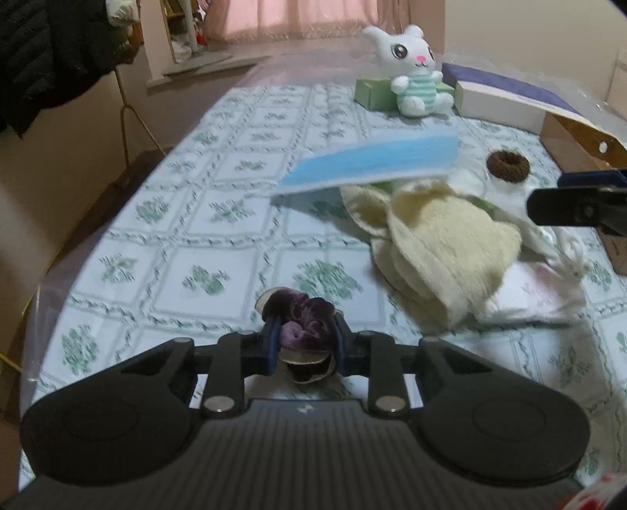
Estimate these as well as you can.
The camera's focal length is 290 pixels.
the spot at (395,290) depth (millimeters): 215
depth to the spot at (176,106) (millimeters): 1303
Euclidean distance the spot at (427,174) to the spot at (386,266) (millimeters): 77
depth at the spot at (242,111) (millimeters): 492
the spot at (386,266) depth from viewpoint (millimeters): 220
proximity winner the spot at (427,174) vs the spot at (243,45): spot at (427,174)
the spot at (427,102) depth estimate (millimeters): 428
